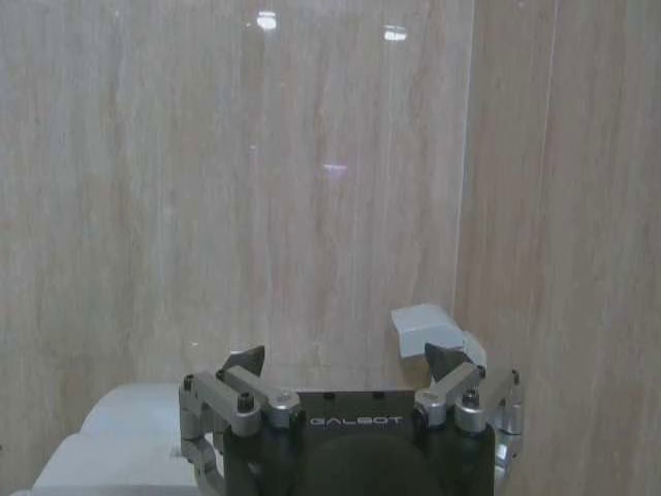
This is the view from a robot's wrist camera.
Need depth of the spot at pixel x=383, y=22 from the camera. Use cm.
about 69 centimeters
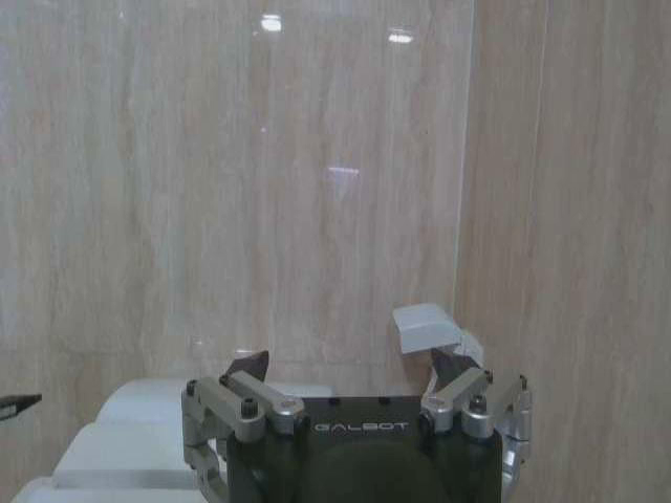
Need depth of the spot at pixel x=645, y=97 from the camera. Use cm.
about 34 centimeters
